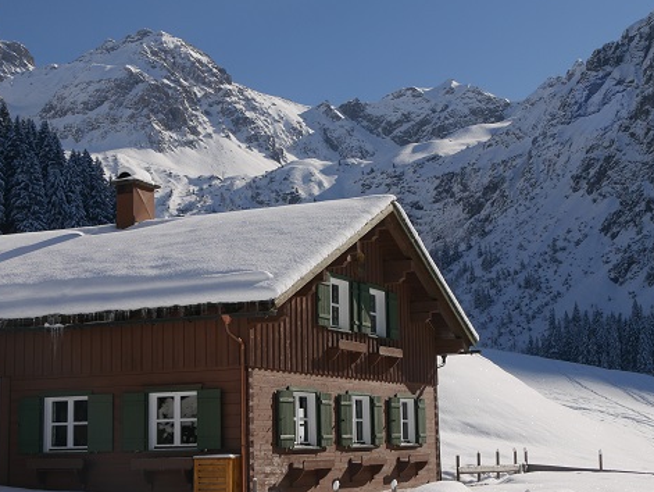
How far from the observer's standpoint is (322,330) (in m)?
22.7

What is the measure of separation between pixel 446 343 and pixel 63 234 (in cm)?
1069

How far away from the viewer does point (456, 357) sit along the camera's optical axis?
46.0 m

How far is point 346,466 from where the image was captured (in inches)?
908

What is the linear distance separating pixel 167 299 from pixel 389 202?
686 centimetres

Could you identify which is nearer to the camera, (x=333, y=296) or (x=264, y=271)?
(x=264, y=271)

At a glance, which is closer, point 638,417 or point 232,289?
point 232,289

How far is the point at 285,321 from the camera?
2121 cm

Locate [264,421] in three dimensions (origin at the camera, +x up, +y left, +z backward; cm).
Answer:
(-333, 118, -2005)

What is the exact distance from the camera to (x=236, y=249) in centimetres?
2141

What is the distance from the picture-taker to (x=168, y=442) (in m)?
20.1

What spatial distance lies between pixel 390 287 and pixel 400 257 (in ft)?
2.51

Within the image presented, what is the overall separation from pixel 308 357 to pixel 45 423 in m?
5.40

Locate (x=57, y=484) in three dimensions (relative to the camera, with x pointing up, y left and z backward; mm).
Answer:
(-4610, 5212, -20556)

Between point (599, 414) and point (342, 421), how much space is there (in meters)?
32.5

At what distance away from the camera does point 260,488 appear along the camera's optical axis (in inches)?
777

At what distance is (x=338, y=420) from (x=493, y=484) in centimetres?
651

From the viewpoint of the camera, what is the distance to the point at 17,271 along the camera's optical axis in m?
22.8

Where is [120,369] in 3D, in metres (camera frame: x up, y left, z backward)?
(-2.35, 3.95, -20.29)

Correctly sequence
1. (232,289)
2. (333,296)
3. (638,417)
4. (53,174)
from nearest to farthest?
(232,289) < (333,296) < (638,417) < (53,174)

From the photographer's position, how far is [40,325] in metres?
20.2

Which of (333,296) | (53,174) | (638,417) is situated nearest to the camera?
(333,296)

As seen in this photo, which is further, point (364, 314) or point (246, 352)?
point (364, 314)
